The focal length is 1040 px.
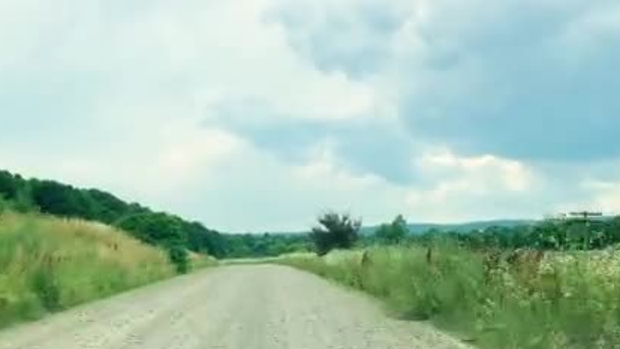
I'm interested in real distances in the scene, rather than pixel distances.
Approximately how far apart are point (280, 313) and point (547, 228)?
7294 mm

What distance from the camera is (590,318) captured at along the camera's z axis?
534 inches

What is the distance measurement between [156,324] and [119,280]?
887 inches

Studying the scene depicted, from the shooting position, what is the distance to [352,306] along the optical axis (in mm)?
27698

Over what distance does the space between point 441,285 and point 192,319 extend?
533 centimetres

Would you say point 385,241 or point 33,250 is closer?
point 33,250

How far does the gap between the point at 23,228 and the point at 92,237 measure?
21709mm

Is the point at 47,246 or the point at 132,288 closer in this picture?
the point at 47,246

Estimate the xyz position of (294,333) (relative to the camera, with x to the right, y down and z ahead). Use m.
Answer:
(-0.28, 2.82, 18.57)

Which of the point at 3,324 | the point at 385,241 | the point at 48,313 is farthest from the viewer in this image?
the point at 385,241

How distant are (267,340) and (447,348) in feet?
9.95

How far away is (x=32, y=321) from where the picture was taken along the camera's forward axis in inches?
876

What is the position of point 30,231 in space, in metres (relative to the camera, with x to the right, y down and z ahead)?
(-8.68, 1.77, 32.55)

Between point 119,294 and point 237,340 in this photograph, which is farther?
point 119,294

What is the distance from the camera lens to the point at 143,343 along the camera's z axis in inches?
663

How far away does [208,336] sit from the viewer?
713 inches

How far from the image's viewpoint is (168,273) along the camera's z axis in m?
66.1

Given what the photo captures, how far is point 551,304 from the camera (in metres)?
15.4

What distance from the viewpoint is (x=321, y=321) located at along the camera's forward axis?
21.5m

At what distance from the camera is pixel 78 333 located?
62.8 feet

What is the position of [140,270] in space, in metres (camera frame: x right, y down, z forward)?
(-8.73, 4.92, 53.76)

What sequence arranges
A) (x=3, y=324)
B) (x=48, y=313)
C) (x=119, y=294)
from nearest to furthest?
(x=3, y=324) → (x=48, y=313) → (x=119, y=294)

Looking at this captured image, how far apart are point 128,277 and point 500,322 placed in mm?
31745
